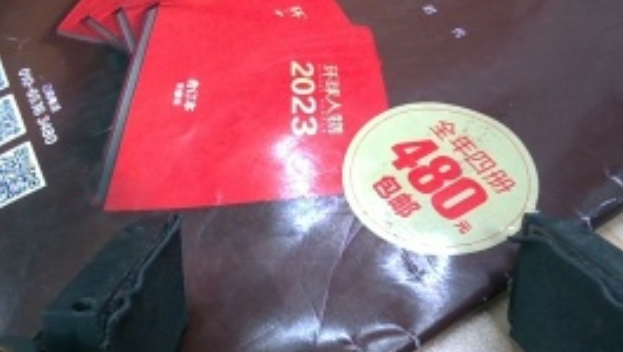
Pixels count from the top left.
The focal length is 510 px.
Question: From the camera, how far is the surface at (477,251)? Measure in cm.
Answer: Looks like 10.5 cm.

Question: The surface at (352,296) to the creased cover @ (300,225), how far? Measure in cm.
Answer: About 2.0 cm.

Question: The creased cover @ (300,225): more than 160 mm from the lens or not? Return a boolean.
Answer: False

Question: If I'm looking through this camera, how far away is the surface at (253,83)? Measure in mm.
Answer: It's 137 mm away.

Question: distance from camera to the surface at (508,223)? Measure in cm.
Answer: About 10.8 cm from the camera.

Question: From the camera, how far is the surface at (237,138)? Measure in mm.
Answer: I'd say 127 mm.

